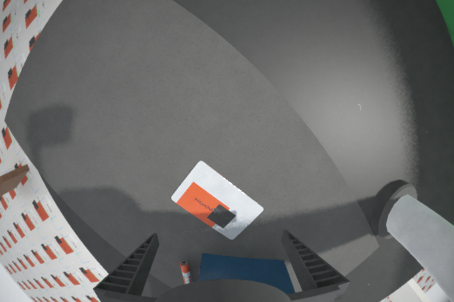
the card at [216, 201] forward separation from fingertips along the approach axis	4.7 cm
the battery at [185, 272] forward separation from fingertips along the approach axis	4.1 cm
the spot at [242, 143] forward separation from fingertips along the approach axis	4.6 cm
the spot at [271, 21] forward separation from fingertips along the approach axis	4.2 cm
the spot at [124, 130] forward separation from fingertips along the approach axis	4.8 cm
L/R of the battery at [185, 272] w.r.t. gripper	left
